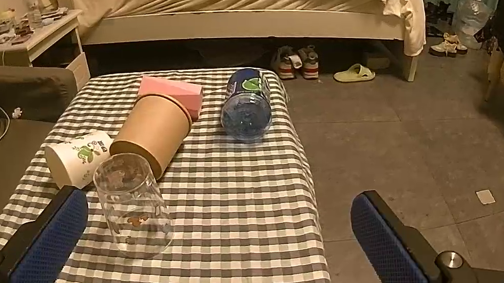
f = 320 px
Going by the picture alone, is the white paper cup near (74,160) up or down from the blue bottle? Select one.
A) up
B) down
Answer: B
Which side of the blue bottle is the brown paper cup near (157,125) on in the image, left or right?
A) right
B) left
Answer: B
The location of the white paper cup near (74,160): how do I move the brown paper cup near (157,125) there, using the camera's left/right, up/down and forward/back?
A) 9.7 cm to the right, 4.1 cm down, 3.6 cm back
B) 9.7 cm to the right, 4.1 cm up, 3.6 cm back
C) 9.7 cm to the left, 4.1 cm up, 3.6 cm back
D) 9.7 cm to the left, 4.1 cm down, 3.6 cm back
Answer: D
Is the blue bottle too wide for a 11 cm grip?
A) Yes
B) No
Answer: B
